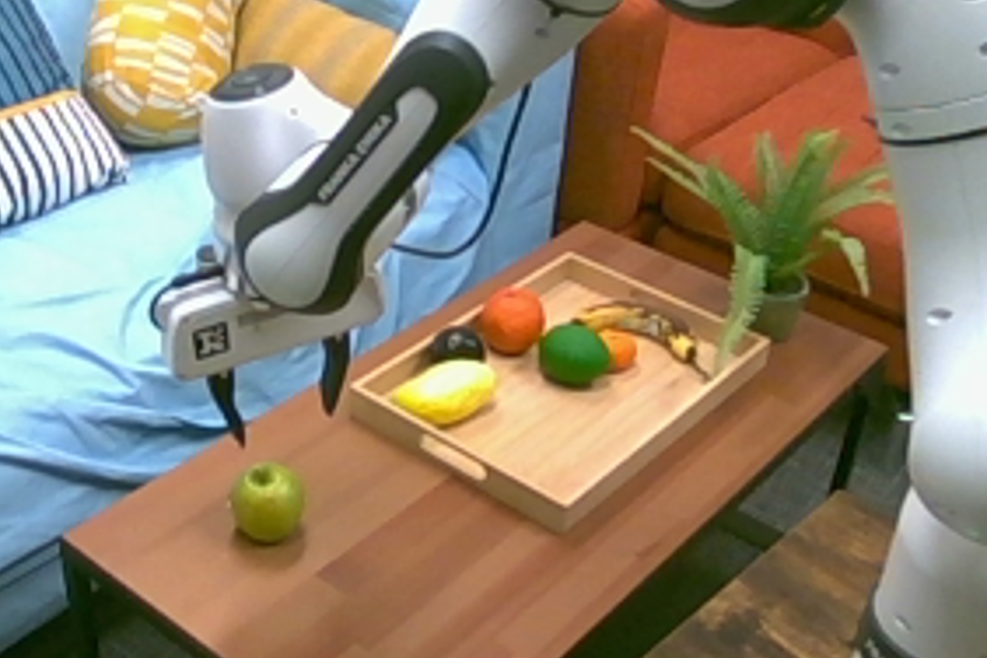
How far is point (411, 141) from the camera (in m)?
0.914
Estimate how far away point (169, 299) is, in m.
1.150
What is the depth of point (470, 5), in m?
0.879
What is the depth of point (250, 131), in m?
1.053
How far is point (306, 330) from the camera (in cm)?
120.9
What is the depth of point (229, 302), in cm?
115.8
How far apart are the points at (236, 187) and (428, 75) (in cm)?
24.2
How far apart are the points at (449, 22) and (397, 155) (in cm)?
9.3
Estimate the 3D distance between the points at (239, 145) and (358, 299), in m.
0.210
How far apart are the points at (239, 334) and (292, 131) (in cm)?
20.1
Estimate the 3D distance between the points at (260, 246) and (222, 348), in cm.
20.6
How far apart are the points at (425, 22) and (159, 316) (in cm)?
37.6
